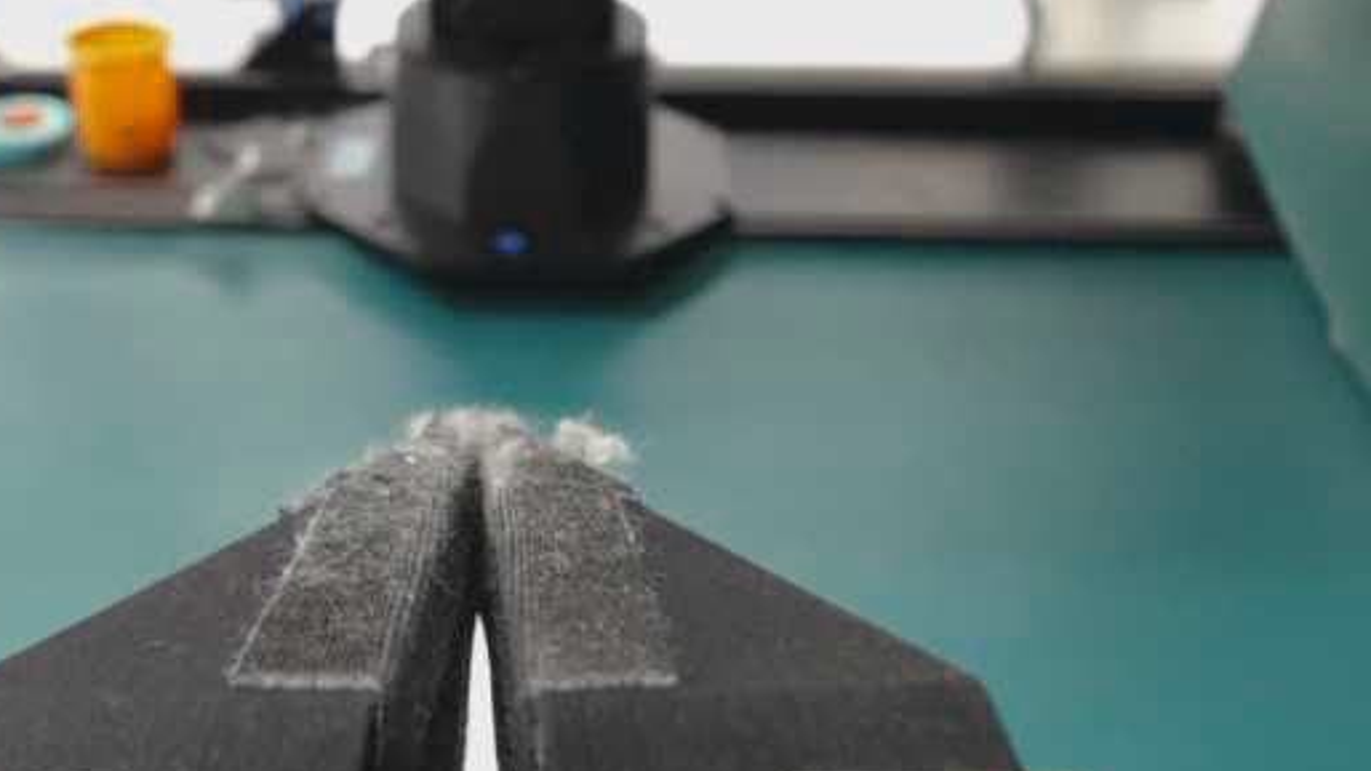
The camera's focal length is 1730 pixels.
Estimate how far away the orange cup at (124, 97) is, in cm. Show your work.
True span ≈ 5.1 cm
Edge pixels: (73, 97), (177, 97)
Apparent span = 177 − 73 = 104 px
Distance = focal length × true span / apparent span = 1730 × 5.1 / 104 = 84.8 cm
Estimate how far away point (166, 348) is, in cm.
73.0
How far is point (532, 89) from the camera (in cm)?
73.7
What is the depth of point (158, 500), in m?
0.64
